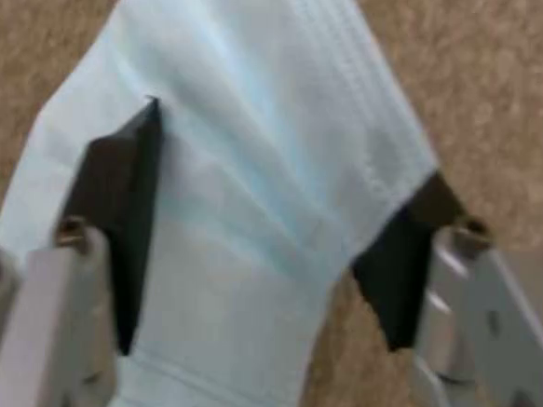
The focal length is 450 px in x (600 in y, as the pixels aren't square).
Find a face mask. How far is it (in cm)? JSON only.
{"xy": [295, 142], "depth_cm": 12.3}
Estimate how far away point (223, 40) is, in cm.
13.1
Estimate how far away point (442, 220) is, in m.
0.091
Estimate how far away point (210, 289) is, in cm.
12.8
